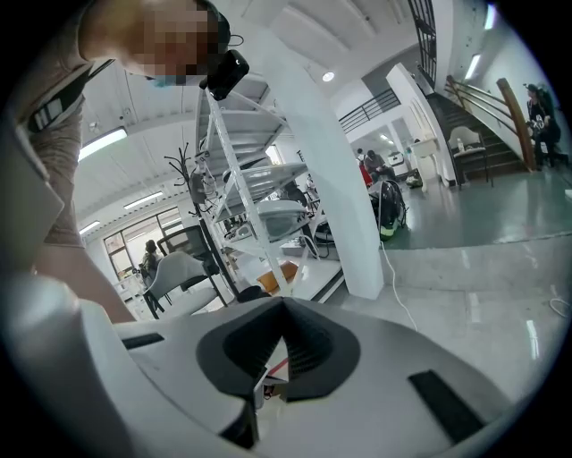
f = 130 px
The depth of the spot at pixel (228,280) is 115 centimeters.
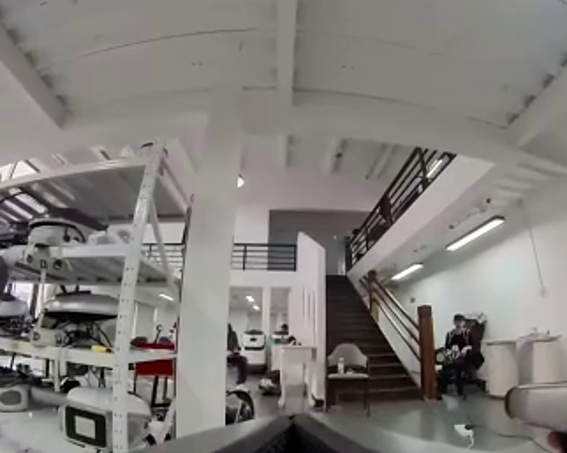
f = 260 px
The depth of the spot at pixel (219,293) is 129 centimeters.
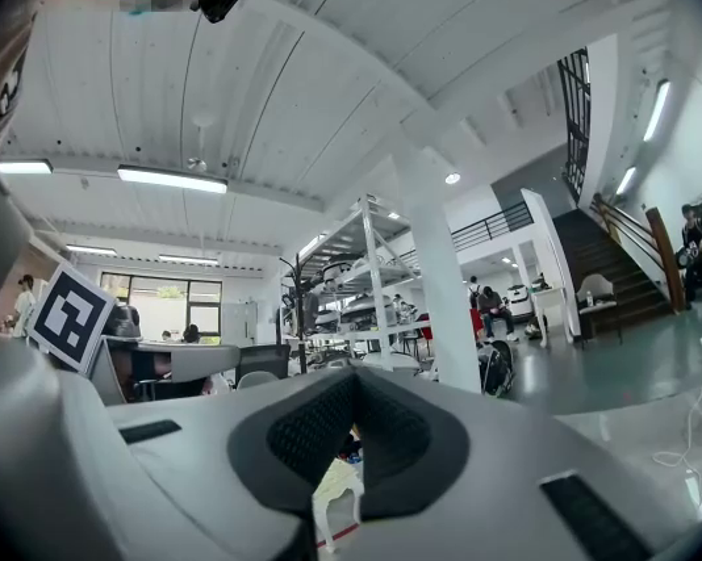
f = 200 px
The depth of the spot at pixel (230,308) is 459 centimeters.
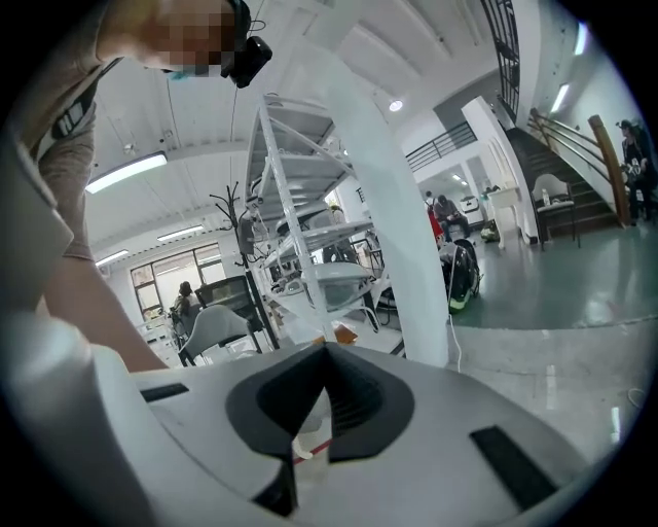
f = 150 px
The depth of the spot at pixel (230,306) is 127 centimeters.
